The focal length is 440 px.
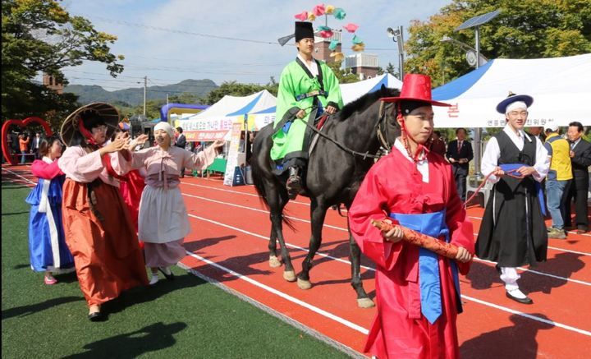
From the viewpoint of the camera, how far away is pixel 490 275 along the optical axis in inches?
219

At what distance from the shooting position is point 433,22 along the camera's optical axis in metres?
33.4

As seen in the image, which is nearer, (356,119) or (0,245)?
(0,245)

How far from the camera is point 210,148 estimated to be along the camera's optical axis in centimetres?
507

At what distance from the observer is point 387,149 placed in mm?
4125

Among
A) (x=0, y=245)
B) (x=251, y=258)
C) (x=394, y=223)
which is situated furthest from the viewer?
(x=251, y=258)

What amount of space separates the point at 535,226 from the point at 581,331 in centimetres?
115

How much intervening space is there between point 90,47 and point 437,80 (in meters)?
23.2

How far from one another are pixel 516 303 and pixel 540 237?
735mm

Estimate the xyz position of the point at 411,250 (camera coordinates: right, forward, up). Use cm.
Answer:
(63, 242, -38)

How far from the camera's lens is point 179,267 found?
5934 mm

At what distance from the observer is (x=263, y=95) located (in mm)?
17750

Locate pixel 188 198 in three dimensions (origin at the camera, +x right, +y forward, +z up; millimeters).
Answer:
(-3068, 12719, -541)

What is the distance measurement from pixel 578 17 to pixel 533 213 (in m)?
25.4

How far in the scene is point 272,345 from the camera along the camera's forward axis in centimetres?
363

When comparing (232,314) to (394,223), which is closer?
(394,223)

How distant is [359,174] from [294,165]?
0.74m

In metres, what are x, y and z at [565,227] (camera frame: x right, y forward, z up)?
(5.24, 8.61, -0.94)

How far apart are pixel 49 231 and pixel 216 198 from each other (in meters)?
7.39

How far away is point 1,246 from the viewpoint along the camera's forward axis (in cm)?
114

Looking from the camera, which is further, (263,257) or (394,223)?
(263,257)

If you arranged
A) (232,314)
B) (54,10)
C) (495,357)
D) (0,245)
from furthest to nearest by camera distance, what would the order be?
(54,10), (232,314), (495,357), (0,245)

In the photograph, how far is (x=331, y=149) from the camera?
4.78 m
